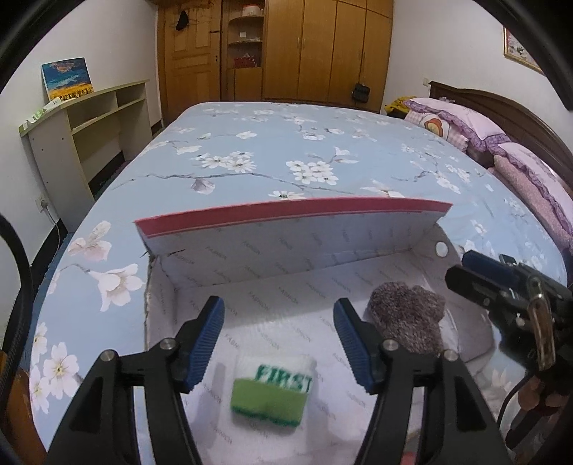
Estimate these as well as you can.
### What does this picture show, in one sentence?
It shows a bedroom where black gripper fingers hover over an open white box on a bed, with a couple of soft-looking items inside the box.

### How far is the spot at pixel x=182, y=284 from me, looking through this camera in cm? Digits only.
18.1

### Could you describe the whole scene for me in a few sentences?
A robot's black gripper fingers reach over an open white box with a red rim, which sits on a bed with a floral cover. Inside the box are a blurry green and white item and a dark, reddish-brown, fuzzy-looking bundle. Around the bed are pillows, a pale shelf unit against the left wall and a wooden wardrobe at the back.

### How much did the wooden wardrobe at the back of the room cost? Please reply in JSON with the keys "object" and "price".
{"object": "wooden wardrobe", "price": "can't tell from the photo"}

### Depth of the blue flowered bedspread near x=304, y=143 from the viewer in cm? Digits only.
49.3

